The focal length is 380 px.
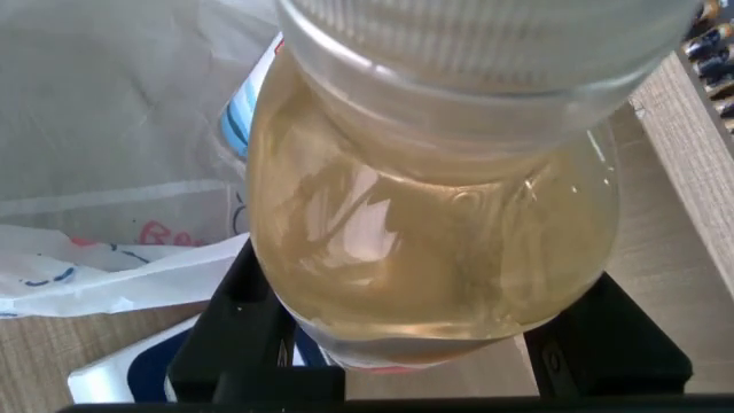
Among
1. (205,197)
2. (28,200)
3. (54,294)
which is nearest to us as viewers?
(54,294)

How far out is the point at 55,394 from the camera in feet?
0.649

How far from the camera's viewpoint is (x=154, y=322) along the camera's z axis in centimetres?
23.2

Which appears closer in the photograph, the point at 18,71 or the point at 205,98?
the point at 18,71

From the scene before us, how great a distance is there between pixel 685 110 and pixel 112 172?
347 mm

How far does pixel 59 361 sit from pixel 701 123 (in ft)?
1.209

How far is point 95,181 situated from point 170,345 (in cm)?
12.9

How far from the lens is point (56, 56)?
0.245 metres

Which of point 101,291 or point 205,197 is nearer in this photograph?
point 101,291

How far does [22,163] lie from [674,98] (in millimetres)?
376

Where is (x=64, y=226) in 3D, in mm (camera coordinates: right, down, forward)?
(-183, 15, 227)

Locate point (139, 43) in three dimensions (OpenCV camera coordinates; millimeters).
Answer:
(-168, -119, 278)

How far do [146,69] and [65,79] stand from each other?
0.051m

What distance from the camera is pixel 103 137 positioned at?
0.253 meters

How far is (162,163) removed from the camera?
0.889ft

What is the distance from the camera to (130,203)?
25.1 centimetres

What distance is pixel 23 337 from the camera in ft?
0.650

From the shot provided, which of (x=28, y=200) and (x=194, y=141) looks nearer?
(x=28, y=200)

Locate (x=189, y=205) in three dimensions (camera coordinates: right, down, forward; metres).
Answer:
(-0.127, 0.002, 0.272)

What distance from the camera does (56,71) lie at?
0.801ft

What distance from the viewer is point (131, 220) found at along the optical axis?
24.8 cm

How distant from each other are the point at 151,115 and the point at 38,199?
91 millimetres

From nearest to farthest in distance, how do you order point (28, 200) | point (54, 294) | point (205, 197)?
point (54, 294) → point (28, 200) → point (205, 197)
